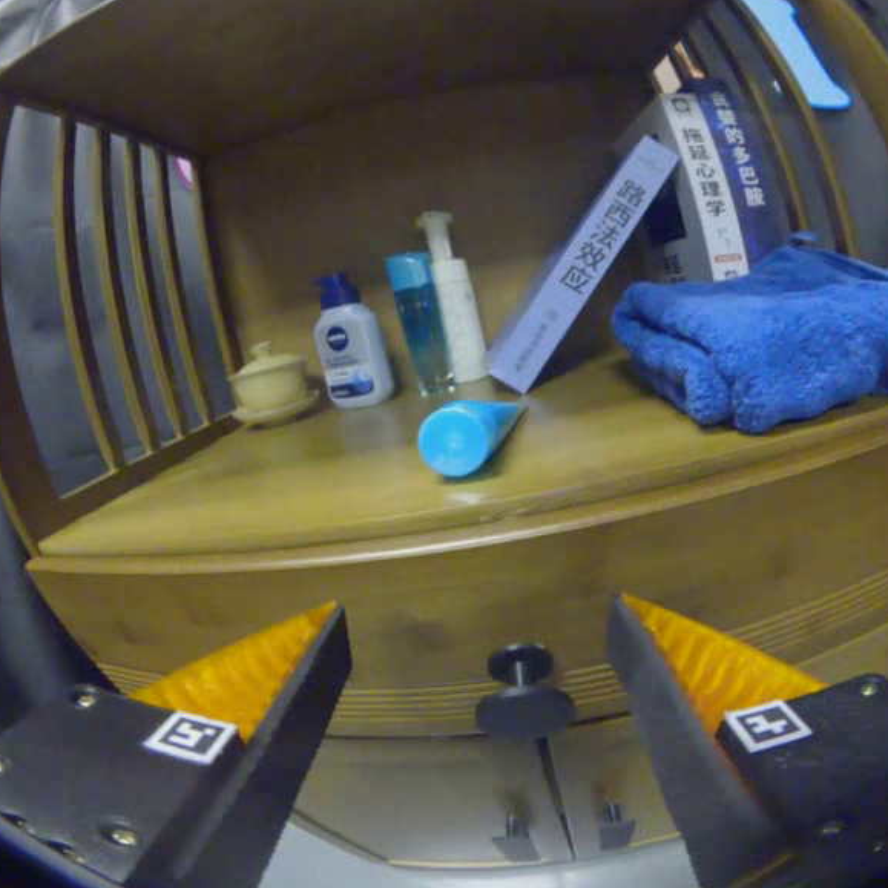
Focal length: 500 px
how far apart the pale lilac book at (580, 266) and the wooden cabinet at (713, 554)
In centimeters, please.
Approximately 25 cm.

To grasp the light blue tube, what opening width is needed? In centimeters, please.
Close to 3 cm.

Say how far the countertop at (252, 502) is from the saucer at (275, 417). In centimeters, please.
Best guess: 22 cm.

Depth of the tall white pump bottle from the viewer? In centimeters, please.
The tall white pump bottle sits about 45 cm away.

Compute the depth of the light blue tube in camera coordinates. In centimeters, please.
Depth: 21 cm.

Q: distance between the folded blue towel at (792, 332) and the tall white pump bottle at (456, 298)? In centimeters, please.
Just about 32 cm.

